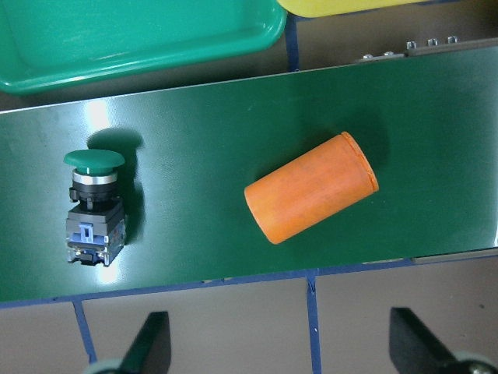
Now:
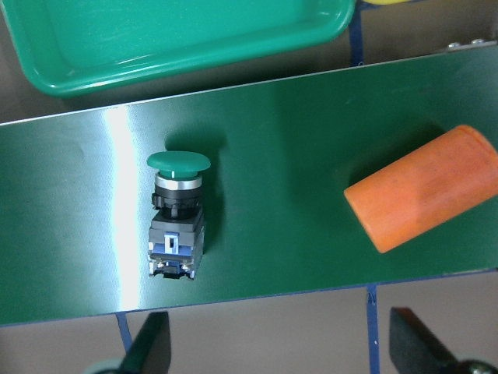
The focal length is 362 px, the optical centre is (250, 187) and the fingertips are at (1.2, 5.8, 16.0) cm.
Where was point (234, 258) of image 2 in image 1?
[153, 248]
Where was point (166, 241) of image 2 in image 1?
[81, 231]
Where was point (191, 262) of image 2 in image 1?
[105, 250]
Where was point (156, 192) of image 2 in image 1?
[73, 186]
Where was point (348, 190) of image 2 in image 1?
[247, 188]
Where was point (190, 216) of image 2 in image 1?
[105, 208]
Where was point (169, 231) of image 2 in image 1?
[83, 222]
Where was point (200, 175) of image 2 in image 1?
[115, 171]
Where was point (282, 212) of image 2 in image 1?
[196, 206]
